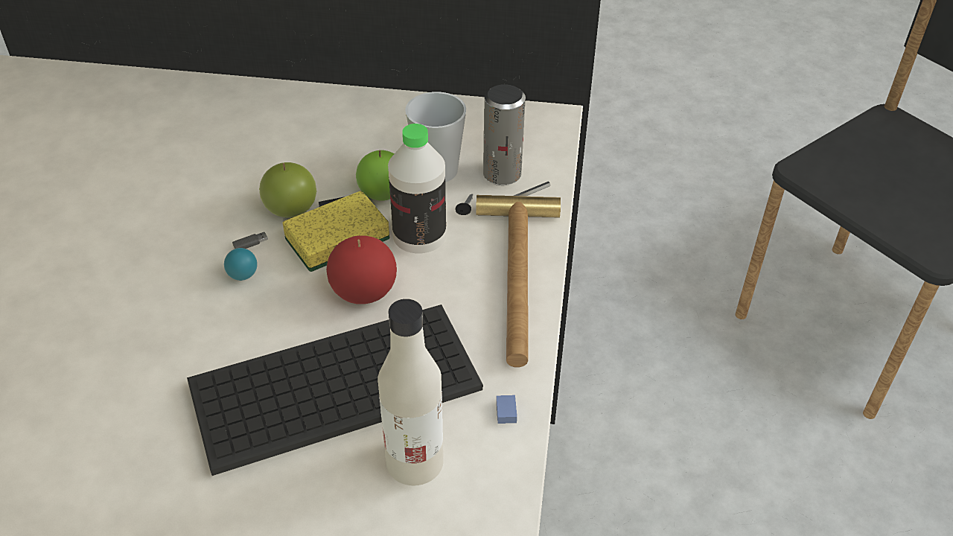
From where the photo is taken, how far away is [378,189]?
4.209 ft

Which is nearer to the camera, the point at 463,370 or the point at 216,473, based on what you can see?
the point at 216,473

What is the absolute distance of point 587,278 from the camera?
2.522 metres

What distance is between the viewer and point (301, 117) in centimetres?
145.2

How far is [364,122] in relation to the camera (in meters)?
1.445

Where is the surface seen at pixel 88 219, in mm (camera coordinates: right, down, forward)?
(-509, -64, 1290)

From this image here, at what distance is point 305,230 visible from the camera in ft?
4.048

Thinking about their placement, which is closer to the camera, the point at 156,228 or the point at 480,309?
the point at 480,309

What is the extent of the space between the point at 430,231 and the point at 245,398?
0.315 metres

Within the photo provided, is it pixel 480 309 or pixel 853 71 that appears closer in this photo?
pixel 480 309

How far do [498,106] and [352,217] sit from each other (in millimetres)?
234

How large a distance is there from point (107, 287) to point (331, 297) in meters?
0.275

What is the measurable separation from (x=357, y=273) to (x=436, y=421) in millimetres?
250

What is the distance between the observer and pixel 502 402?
1.070 meters

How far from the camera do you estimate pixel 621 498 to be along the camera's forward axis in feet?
6.769

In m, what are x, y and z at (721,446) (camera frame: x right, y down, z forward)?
(0.536, 0.391, 2.158)

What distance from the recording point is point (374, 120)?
144.7cm
